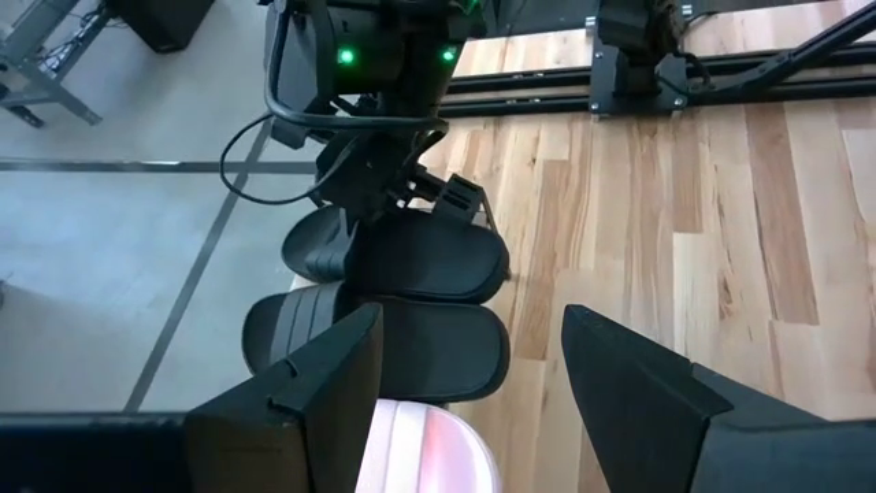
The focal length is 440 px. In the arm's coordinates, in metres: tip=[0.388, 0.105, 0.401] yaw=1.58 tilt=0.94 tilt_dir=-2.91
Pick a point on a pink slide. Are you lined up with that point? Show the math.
Pink slide: at (427, 452)
Spot straight below the gripper: (575, 475)
Offset right in the image ≈ -0.091 m
Offset up in the image ≈ 0.002 m
Image right, in the arm's axes = (cos(yaw), sin(yaw)) = (cos(1.58), sin(1.58)) = (-0.009, 1.000)
Image up, in the arm's axes = (-sin(yaw), cos(yaw)) = (-1.000, -0.009)
Move = offset right × image right + offset up × image up = -0.091 × (-0.009, 1.000) + 0.002 × (-1.000, -0.009) = (-0.001, -0.091) m
Goal = tip + move = (0.388, 0.105) + (-0.001, -0.091) = (0.387, 0.014) m
Distance to move = √((-0.001)² + (-0.091)²) = 0.091 m
Lined up (within 0.02 m)? 0.091 ≥ 0.02, so no
